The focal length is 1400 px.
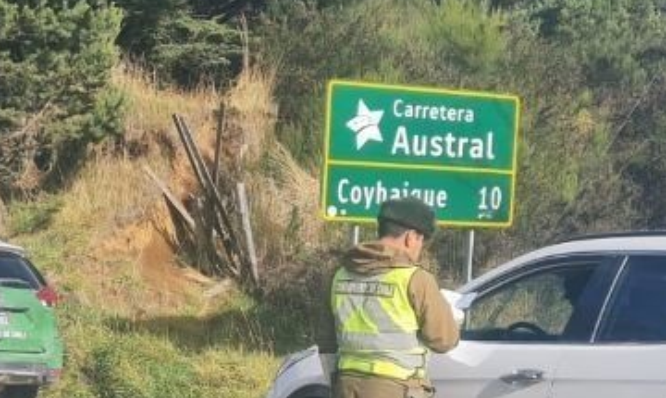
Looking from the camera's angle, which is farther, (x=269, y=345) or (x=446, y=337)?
(x=269, y=345)

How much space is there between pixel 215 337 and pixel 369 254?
9550 mm

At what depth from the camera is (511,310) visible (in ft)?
24.0

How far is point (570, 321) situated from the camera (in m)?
6.82

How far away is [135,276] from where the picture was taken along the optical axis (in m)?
18.9

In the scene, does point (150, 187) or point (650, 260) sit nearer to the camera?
point (650, 260)

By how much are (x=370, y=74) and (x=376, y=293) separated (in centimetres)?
1455

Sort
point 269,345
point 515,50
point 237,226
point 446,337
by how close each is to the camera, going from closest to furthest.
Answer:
point 446,337 → point 269,345 → point 237,226 → point 515,50

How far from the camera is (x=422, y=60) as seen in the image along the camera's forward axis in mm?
20653

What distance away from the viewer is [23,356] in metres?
13.4

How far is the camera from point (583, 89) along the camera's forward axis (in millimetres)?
21974

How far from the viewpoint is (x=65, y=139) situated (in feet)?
66.3

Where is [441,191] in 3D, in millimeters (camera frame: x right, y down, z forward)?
(978, -63, 12713)

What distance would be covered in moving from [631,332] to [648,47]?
2878 cm

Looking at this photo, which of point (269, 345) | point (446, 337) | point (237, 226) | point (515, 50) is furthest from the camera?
point (515, 50)

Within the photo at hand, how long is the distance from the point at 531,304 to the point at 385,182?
5471 mm

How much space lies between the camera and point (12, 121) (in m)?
19.5

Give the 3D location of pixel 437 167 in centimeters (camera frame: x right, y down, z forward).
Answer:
(94, -28, 1273)

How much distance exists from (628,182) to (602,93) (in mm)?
2303

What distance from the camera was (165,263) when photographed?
19564mm

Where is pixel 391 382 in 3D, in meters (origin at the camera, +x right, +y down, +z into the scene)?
(0.27, 0.84, 6.40)

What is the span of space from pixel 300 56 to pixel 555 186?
17.7ft

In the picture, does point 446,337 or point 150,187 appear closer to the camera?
point 446,337
